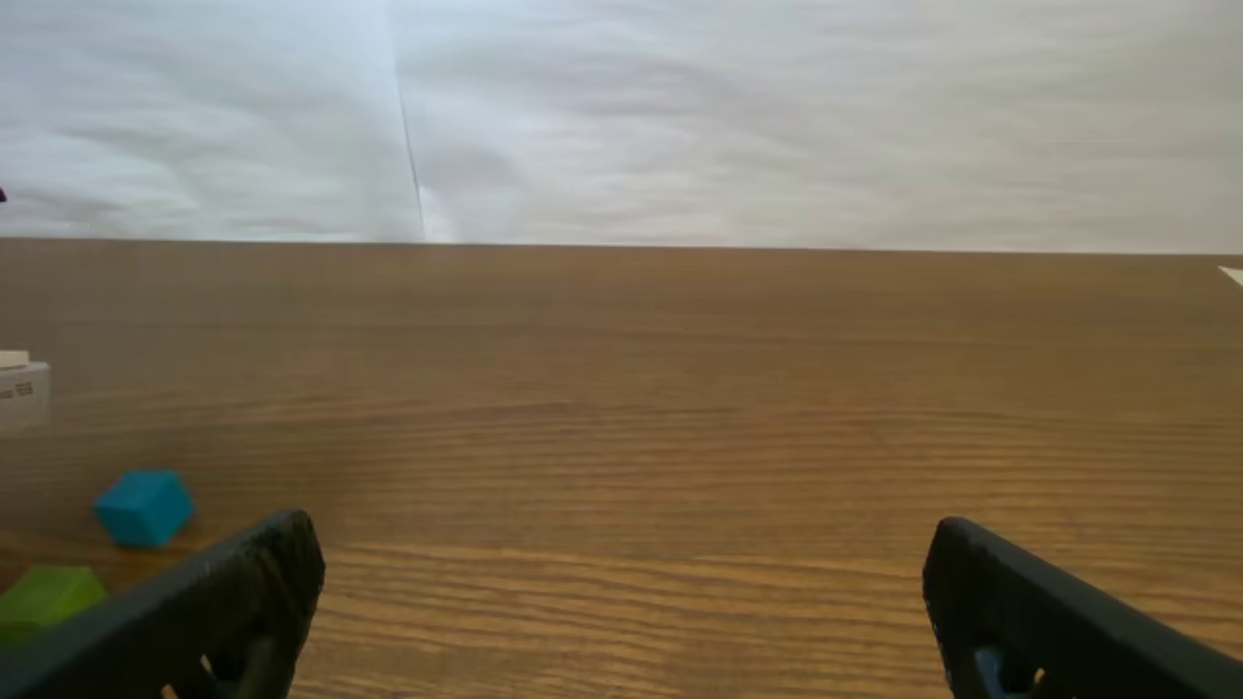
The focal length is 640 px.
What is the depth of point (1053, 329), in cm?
49.6
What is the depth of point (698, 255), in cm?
61.8
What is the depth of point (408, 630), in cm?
28.1
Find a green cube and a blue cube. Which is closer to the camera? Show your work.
Green cube: at (53, 591), depth: about 26.4 cm
Blue cube: at (144, 507), depth: about 31.1 cm
Depths: 26.4 < 31.1
Closer: green cube
